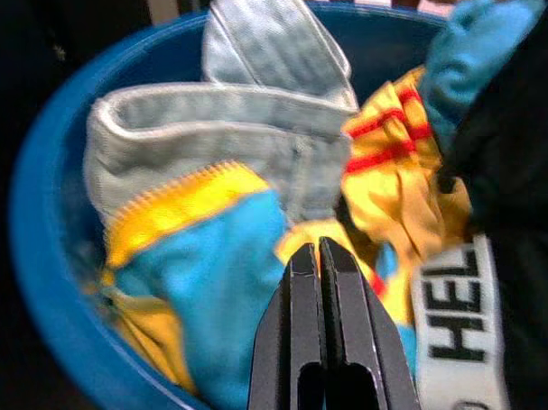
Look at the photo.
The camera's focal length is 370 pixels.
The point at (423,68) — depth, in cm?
26.2 centimeters

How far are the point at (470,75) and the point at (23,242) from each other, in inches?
9.8 inches

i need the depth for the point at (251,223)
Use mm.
142 millimeters

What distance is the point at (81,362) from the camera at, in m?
0.098 meters

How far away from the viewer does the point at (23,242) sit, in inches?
4.7 inches

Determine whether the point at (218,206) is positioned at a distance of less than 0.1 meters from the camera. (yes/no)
No

